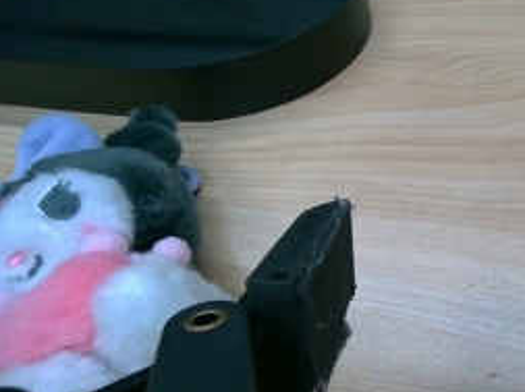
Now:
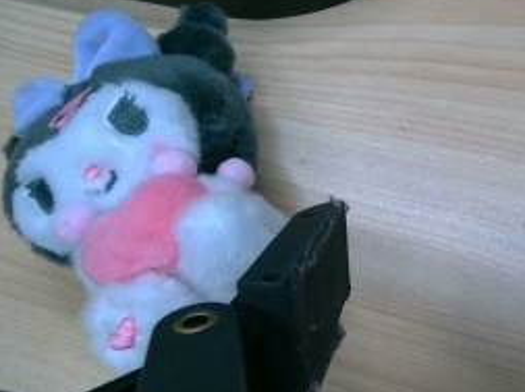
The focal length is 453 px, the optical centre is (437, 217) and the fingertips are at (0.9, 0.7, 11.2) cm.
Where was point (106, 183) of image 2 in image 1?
[30, 269]
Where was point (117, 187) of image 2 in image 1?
[41, 272]
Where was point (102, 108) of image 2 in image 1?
[34, 196]
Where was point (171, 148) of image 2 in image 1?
[101, 228]
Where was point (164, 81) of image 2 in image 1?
[102, 168]
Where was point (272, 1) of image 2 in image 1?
[223, 102]
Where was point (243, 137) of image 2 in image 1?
[182, 219]
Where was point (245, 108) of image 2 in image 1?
[187, 192]
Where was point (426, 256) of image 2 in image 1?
[374, 325]
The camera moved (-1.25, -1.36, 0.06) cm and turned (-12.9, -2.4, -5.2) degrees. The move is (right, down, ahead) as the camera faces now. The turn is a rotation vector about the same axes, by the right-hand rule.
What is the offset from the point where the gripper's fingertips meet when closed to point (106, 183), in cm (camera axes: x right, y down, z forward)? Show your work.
Same point in image 1: (30, 269)
Lens distortion: small
With the camera's turn undone = (30, 269) rotated by (12.9, 2.4, 5.2) degrees = (61, 131)
Shift in y = 131 - 183 = -52 px
Pixels from centre = 131 - 217 = -86 px
Depth = (focal length × move down - pixels from centre × move ahead) / shift = (453 × (-1.36) - (-86) × 0.06) / (-52) = (-616.08 - (-5.16)) / (-52) = -610.92 / (-52) = 11.7 cm
Right of the camera = (x - centre x) × depth / focal length = (106 - 437) × 11.7 / 453 = -8.5 cm
Down from the camera = (y - centre y) × depth / focal length = (183 - 217) × 11.7 / 453 = -0.9 cm
Offset = (right, down, depth) - fingertips = (-8.5, -0.9, 11.7) - (0.9, 0.7, 11.2) = (-9.4, -1.6, 0.5) cm
Between the fingers? no
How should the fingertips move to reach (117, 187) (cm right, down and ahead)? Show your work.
Same point in image 1: (41, 272)
Lens distortion: small
With the camera's turn undone = (41, 272) rotated by (12.9, 2.4, 5.2) degrees = (72, 135)
Shift in y = 135 - 187 = -52 px
Pixels from centre = 135 - 217 = -82 px
Depth = (focal length × move down - pixels from centre × move ahead) / shift = (453 × (-1.36) - (-82) × 0.06) / (-52) = (-616.08 - (-4.92)) / (-52) = -611.16 / (-52) = 11.8 cm
Right of the camera = (x - centre x) × depth / focal length = (117 - 437) × 11.8 / 453 = -8.3 cm
Down from the camera = (y - centre y) × depth / focal length = (187 - 217) × 11.8 / 453 = -0.8 cm
Offset = (right, down, depth) - fingertips = (-8.3, -0.8, 11.8) - (0.9, 0.7, 11.2) = (-9.2, -1.5, 0.6) cm
Between the fingers? no
